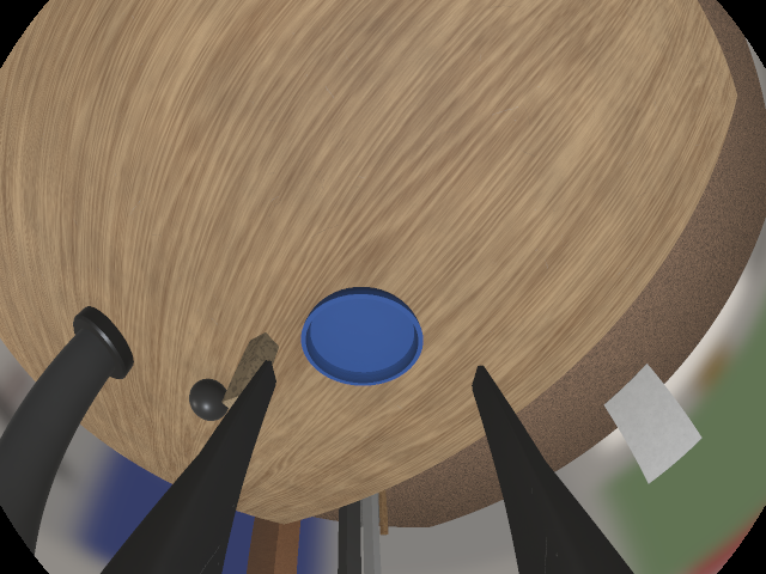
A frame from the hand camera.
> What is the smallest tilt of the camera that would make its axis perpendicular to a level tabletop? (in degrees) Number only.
30
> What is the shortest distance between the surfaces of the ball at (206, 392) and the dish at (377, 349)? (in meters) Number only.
0.098
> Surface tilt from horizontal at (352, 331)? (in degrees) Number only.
0
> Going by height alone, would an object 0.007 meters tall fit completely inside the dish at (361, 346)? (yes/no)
yes
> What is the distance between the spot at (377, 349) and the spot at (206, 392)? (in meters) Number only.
0.154
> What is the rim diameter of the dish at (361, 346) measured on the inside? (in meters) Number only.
0.076
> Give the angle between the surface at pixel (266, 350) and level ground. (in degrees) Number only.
90
